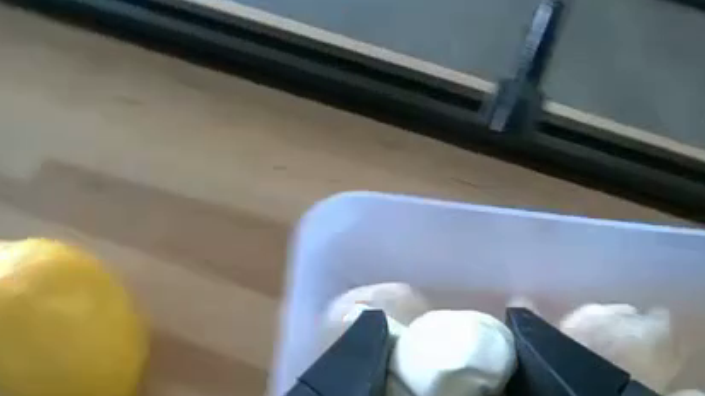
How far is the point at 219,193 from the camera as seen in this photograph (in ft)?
0.816

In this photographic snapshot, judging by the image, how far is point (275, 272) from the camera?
231mm

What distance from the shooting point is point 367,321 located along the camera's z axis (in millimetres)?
98

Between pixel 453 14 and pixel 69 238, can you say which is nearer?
pixel 69 238

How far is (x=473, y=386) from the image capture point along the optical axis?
8.6 centimetres

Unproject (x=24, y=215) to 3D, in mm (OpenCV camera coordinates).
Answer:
(-135, 8, 243)

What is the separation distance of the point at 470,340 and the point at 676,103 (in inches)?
60.78

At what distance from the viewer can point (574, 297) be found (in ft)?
0.635

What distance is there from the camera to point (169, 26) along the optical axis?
276mm

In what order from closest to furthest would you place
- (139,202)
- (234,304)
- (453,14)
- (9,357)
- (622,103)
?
1. (9,357)
2. (234,304)
3. (139,202)
4. (622,103)
5. (453,14)

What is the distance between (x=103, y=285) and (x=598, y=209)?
0.671 feet

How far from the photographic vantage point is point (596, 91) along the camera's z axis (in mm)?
1385

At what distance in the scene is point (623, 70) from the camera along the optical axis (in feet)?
4.668

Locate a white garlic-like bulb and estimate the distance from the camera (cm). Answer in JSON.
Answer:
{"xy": [446, 366], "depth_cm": 8.7}

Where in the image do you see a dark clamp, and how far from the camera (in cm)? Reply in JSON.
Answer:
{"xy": [531, 50], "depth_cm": 23.5}

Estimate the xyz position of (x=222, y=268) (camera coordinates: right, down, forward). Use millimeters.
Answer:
(-53, 29, 232)

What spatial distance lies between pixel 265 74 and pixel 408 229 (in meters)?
0.133

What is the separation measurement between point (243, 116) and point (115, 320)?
0.375 feet

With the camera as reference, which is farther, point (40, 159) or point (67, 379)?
point (40, 159)

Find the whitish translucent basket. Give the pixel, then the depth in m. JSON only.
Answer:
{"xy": [584, 256], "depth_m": 0.185}
